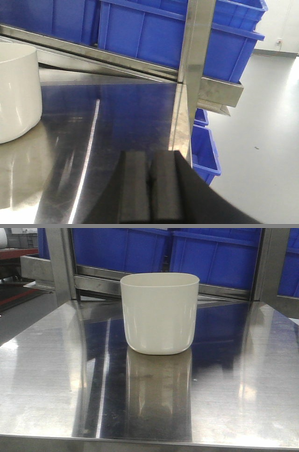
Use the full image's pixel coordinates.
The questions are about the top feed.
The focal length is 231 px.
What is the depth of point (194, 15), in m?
0.55
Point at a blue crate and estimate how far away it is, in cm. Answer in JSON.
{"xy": [203, 149], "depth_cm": 124.1}
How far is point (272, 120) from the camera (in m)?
2.23
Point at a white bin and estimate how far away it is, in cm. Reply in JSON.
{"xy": [16, 91], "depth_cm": 31.1}
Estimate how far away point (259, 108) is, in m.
2.46
